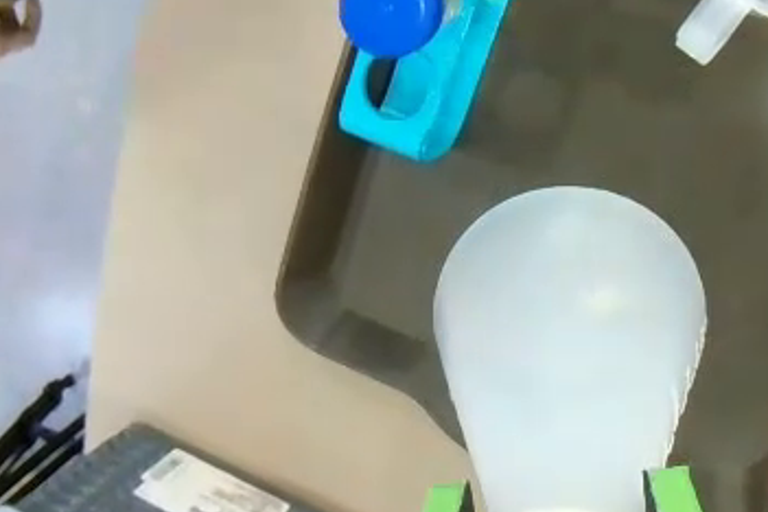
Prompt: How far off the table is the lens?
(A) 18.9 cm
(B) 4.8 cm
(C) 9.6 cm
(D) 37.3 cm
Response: D

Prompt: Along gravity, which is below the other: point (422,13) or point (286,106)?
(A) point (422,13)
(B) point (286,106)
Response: B

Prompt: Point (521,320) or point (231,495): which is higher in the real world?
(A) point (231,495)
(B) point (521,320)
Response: B

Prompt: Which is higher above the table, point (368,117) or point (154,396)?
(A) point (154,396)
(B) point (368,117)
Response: B

